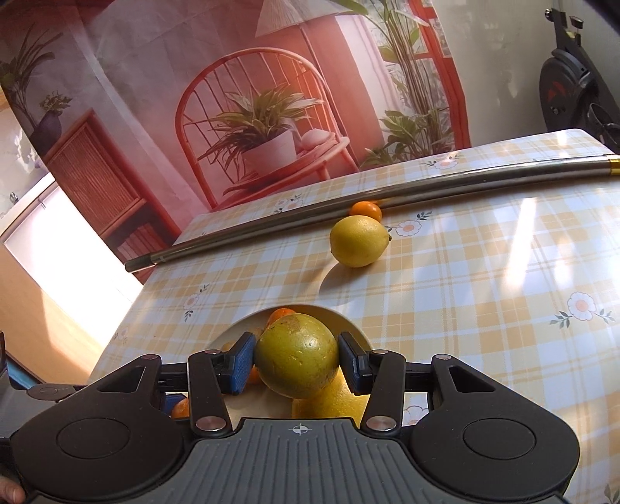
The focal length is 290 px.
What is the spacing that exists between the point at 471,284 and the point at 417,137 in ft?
2.474

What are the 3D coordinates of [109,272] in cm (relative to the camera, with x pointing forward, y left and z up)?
(112.2, 86.0, -0.6)

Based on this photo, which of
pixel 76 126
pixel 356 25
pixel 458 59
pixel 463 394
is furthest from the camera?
pixel 458 59

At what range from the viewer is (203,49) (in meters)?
0.508

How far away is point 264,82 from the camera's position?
0.601 m

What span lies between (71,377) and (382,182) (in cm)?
128.2

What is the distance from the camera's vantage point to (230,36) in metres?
0.508

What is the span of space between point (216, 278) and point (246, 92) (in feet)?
1.570

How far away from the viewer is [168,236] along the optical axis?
2.417ft

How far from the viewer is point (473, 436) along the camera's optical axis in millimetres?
46

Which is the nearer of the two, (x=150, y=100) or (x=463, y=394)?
(x=463, y=394)

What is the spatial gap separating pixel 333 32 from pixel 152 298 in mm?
774

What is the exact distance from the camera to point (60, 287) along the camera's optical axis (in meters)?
0.904

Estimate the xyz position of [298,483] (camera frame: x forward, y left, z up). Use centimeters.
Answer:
(4.0, 0.0, -3.7)

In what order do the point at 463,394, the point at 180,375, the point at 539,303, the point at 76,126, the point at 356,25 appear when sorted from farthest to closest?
the point at 356,25
the point at 76,126
the point at 539,303
the point at 180,375
the point at 463,394

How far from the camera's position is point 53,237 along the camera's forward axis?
0.901 metres

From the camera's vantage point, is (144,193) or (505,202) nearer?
(505,202)

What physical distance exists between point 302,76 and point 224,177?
339 mm

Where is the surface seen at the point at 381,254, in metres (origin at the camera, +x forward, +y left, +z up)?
(0.296, -0.089, 0.018)

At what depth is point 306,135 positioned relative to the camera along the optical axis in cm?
71.0

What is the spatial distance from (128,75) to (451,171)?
71.7 centimetres

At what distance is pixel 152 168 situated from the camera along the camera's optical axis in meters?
0.634

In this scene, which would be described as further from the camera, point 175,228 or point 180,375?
point 175,228
